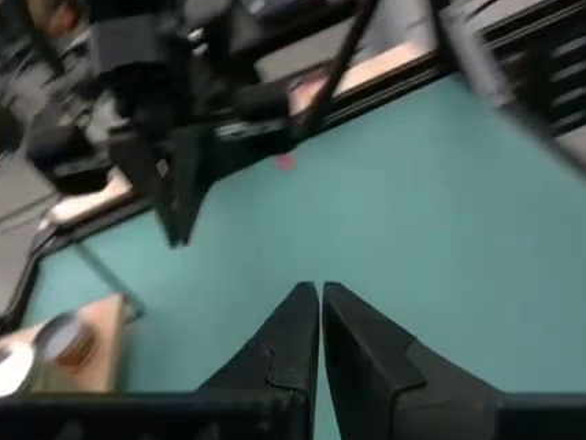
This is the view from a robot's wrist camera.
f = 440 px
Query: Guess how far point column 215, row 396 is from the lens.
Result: 3.7cm
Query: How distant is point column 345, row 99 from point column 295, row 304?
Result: 67.0cm
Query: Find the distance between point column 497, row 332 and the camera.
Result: 37.2cm
